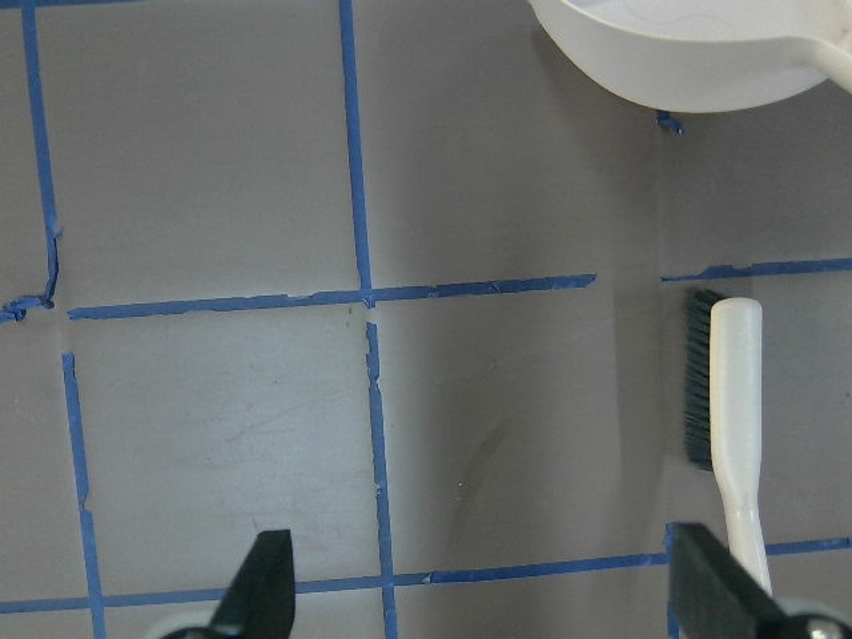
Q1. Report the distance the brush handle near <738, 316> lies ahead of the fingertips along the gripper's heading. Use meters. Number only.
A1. 0.30

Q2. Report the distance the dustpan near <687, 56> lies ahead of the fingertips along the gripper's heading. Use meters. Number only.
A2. 0.21

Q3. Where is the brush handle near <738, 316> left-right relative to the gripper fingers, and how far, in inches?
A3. right 8

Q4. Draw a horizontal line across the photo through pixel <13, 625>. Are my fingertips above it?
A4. Yes.

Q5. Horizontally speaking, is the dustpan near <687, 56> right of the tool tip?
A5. Yes.

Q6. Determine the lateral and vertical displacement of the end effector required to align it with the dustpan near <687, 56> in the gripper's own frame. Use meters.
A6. right 0.13, up 0.18

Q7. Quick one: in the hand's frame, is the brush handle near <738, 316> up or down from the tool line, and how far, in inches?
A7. up 1

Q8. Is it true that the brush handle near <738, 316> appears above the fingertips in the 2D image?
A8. Yes.

